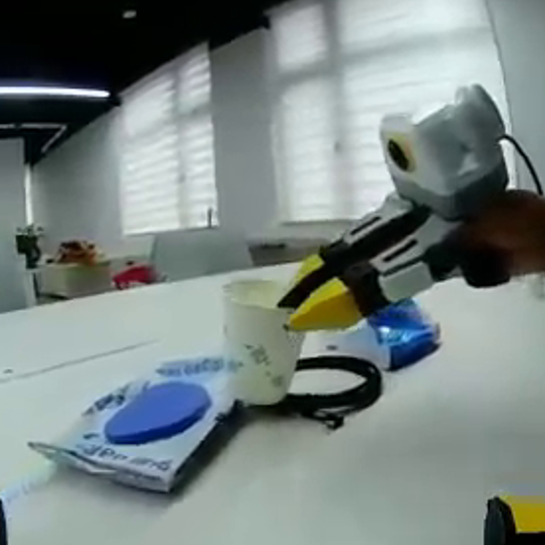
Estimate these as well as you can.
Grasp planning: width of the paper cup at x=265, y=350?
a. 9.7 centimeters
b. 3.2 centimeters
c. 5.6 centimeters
c
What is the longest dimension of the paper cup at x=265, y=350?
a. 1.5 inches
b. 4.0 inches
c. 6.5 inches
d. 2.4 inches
b
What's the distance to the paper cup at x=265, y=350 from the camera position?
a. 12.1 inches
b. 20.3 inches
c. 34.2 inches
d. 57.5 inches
a
